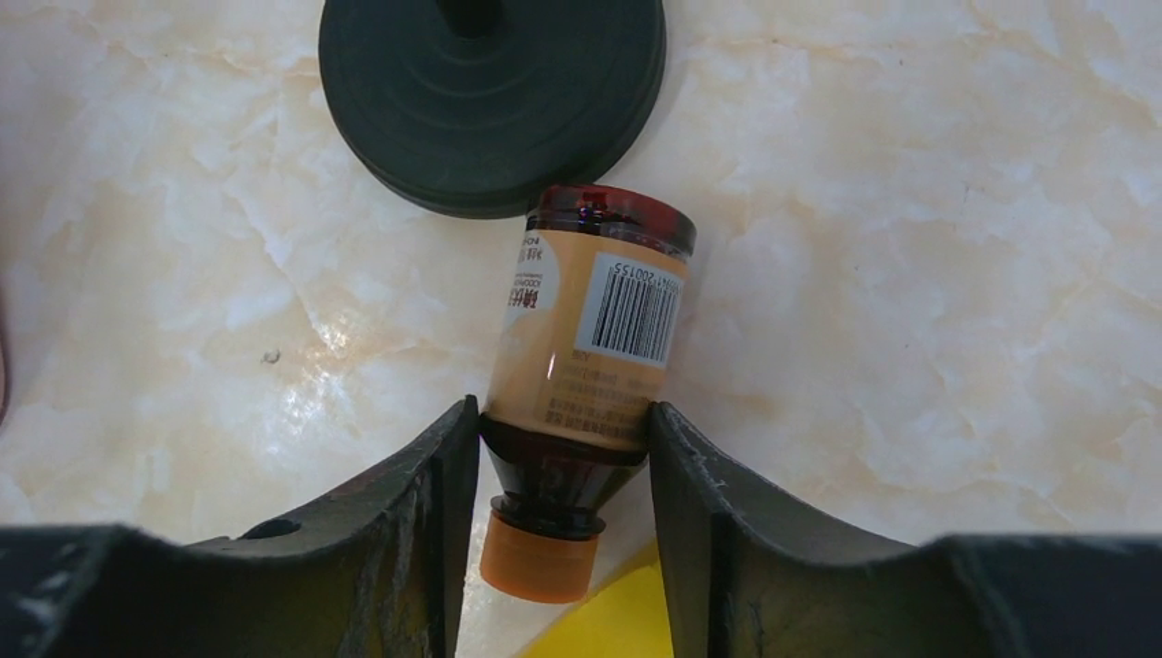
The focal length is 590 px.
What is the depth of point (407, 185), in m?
0.180
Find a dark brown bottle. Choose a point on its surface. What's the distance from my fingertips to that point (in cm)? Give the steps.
Where the fingertips would meet: pixel (565, 415), depth ≈ 14.9 cm
Dark brown bottle: pixel (592, 331), depth ≈ 13.9 cm
Ahead = object depth − fingertip depth = 13.9 − 14.9 = -1.0 cm
Right of the fingertips ≈ 0.7 cm
Down from the fingertips ≈ -2.1 cm
Straight-line distance = √(ahead² + right² + down²) = √((-1.0)² + 0.7² + (-2.1)²) = 2.4 cm
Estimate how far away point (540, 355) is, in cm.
13.9
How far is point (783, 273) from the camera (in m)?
0.174
